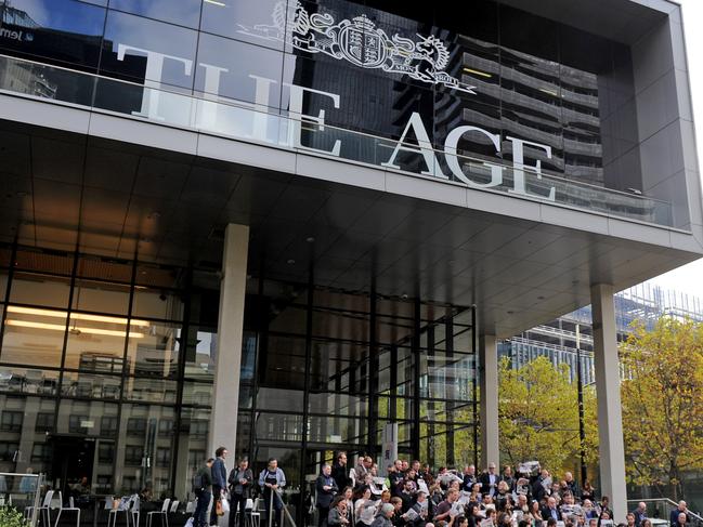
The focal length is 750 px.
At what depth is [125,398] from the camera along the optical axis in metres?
21.3

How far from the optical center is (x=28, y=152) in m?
15.3

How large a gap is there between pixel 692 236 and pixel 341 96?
10.0 meters

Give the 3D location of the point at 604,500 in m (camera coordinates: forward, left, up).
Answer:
(19.33, -6.55, -6.13)

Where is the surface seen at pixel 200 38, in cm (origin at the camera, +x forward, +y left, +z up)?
(1747, 351, 526)

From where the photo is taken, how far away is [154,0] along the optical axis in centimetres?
1725

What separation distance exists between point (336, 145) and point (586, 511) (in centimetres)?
1063

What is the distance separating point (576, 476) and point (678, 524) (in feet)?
131

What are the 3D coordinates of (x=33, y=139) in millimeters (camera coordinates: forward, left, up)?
(14750, 6277, 2455)

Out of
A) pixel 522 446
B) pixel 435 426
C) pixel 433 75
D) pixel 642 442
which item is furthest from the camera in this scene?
pixel 522 446

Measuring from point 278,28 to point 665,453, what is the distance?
71.9 feet

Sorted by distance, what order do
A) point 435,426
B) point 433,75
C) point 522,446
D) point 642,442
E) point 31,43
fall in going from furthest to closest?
point 522,446
point 642,442
point 435,426
point 433,75
point 31,43

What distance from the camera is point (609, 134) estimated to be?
22516 millimetres

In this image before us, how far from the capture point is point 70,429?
67.6ft

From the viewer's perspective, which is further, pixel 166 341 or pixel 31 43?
pixel 166 341

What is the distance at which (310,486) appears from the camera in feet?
71.8

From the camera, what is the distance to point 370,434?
2339cm

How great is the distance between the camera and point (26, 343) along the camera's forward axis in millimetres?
21000

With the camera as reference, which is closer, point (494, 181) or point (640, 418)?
point (494, 181)

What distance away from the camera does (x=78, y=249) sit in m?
21.6

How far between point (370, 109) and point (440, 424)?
421 inches

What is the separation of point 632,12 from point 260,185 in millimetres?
12827

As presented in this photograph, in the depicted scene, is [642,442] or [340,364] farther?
[642,442]
